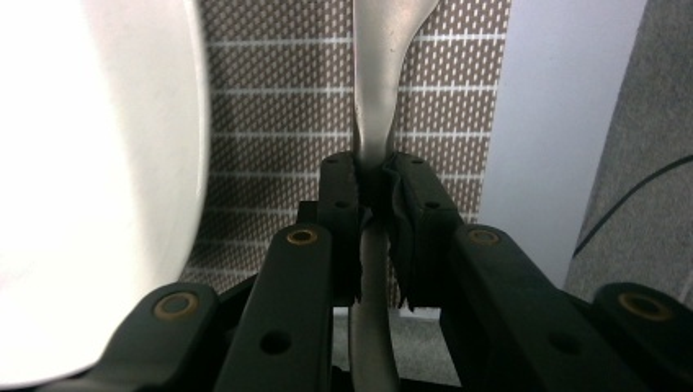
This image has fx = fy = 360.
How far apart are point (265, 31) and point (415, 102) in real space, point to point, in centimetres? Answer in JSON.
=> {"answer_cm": 4.6}
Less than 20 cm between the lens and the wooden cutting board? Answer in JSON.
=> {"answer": null}
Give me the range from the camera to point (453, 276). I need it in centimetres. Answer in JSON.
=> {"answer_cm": 7.5}
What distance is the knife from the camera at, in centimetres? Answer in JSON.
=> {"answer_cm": 9.2}
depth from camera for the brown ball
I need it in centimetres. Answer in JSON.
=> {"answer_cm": null}
